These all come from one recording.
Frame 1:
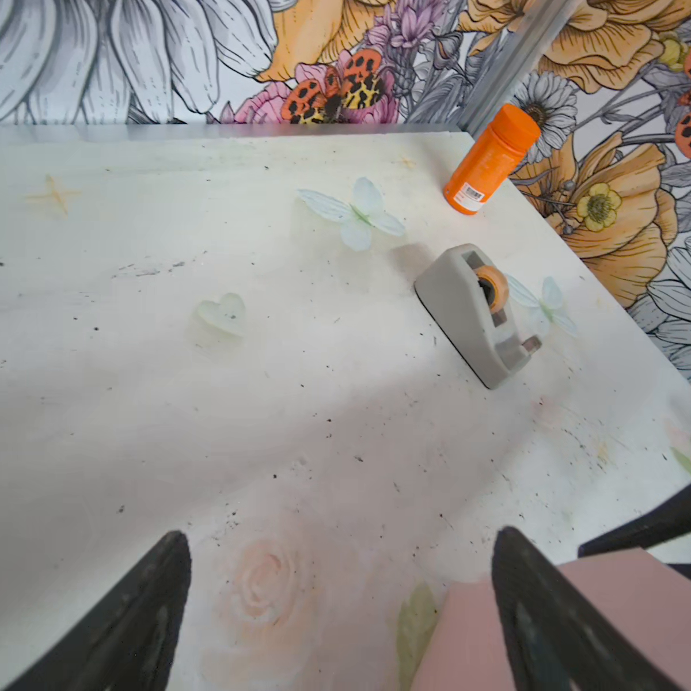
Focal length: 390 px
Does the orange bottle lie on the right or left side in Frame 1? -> right
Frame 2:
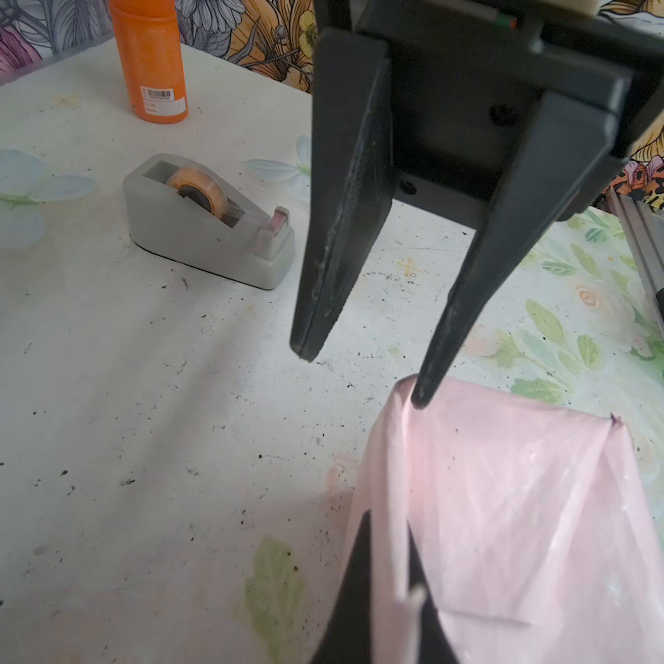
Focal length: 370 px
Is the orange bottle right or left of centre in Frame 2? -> left
